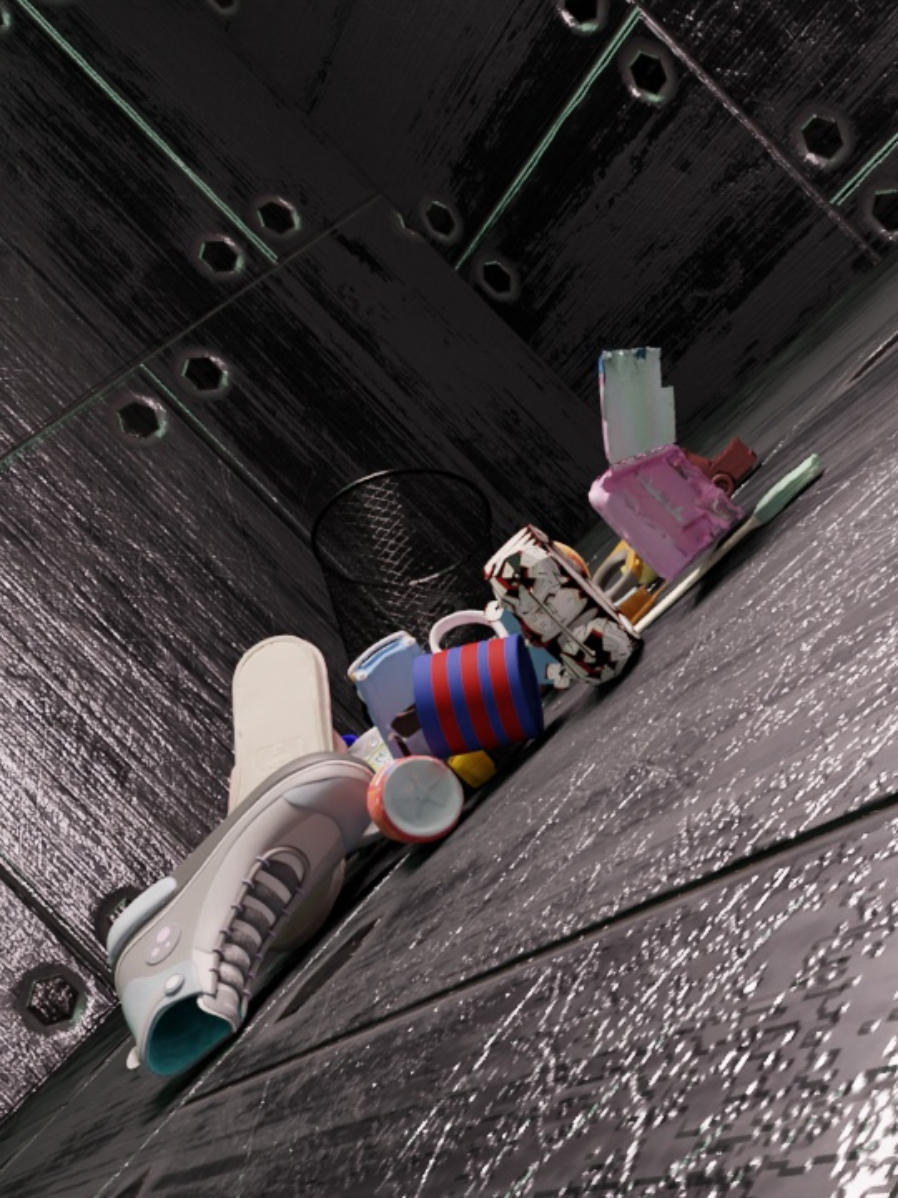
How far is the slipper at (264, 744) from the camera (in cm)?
127.3
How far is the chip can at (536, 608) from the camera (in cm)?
133.3
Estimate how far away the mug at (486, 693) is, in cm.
108.7
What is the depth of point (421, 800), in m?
1.071
